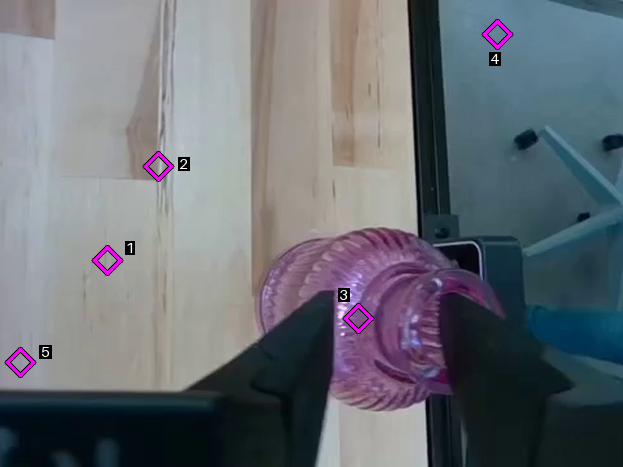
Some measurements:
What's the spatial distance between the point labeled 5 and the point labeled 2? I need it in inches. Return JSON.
{"value_in": 3.9}
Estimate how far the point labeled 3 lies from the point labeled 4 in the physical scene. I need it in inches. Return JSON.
{"value_in": 55.0}
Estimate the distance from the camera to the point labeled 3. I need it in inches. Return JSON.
{"value_in": 4.2}
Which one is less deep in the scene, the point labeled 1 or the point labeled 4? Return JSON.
{"value": "point labeled 1"}
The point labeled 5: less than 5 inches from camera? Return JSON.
{"value": false}
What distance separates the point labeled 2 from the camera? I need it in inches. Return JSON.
{"value_in": 8.0}
